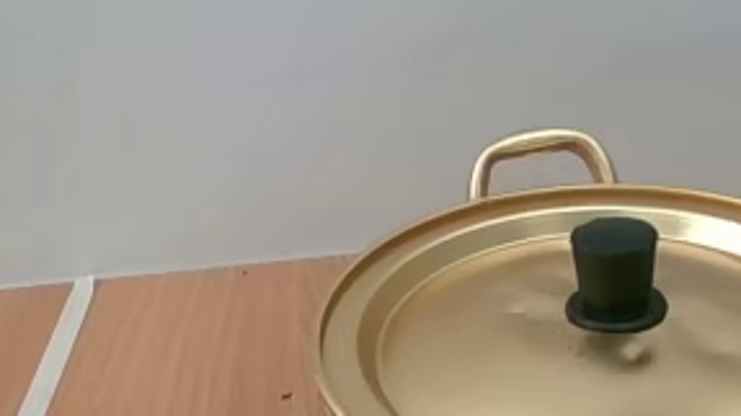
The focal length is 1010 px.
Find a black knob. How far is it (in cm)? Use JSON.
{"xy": [618, 272], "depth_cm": 26.8}
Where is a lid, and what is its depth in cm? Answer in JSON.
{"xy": [620, 373], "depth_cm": 26.0}
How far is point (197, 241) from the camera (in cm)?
49.6
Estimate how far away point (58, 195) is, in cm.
48.2
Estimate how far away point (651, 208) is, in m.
0.341
